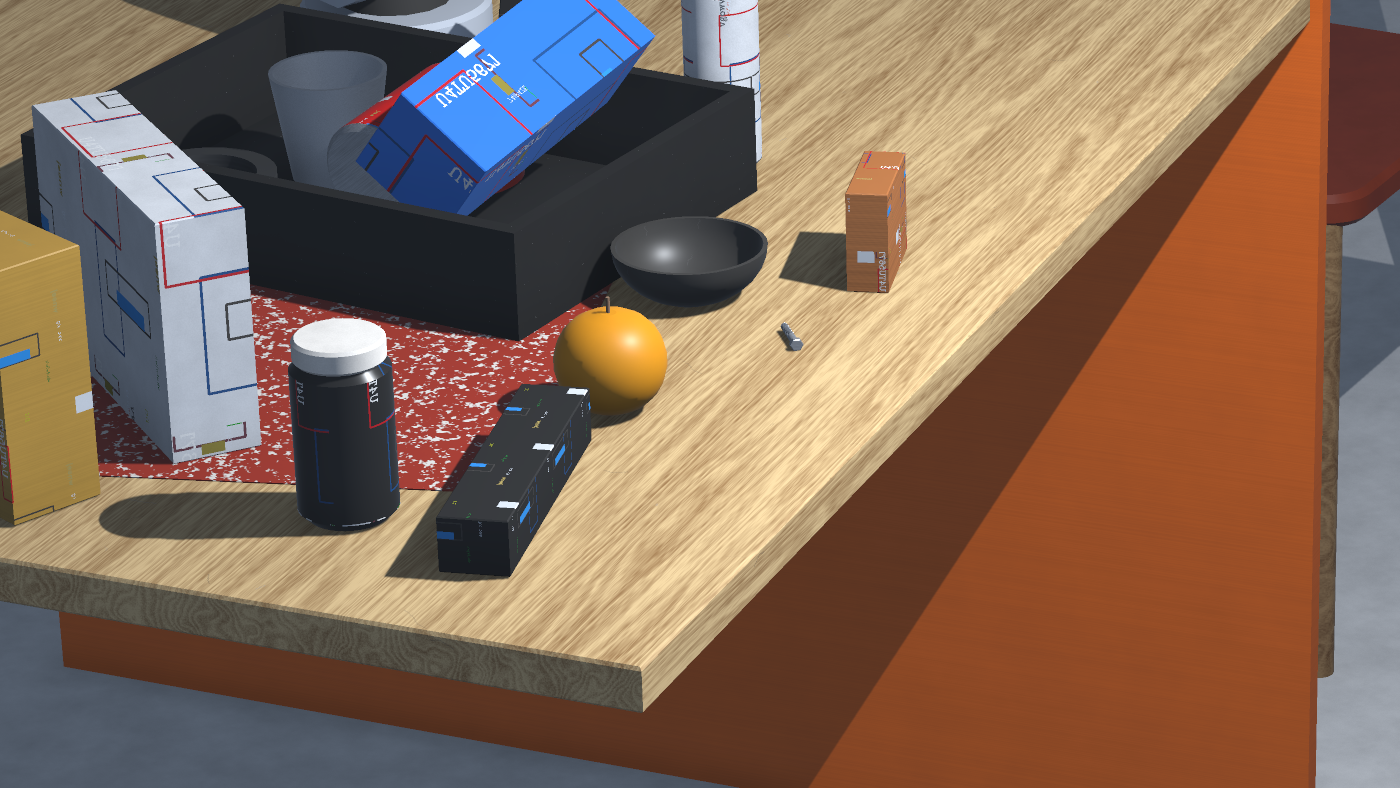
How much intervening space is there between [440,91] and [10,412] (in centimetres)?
44.4

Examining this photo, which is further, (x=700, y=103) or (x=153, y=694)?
(x=153, y=694)

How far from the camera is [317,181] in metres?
3.530

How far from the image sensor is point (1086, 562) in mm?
4144

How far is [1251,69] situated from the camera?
3759 millimetres

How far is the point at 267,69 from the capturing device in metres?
3.659

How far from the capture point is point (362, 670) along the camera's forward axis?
14.729 feet

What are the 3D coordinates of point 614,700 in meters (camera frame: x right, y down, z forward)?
(-0.048, 0.172, 2.860)

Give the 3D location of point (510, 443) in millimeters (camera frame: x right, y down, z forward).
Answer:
(-113, 30, 3043)

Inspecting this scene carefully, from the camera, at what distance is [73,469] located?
306.1 centimetres

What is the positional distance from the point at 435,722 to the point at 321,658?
4.67 inches

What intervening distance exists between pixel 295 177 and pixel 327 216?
223 millimetres

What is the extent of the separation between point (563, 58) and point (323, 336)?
462 millimetres

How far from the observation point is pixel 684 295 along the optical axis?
329.7cm

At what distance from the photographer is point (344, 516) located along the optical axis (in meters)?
3.013

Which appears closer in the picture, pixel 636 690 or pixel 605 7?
pixel 636 690

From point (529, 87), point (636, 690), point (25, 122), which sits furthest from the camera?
point (25, 122)
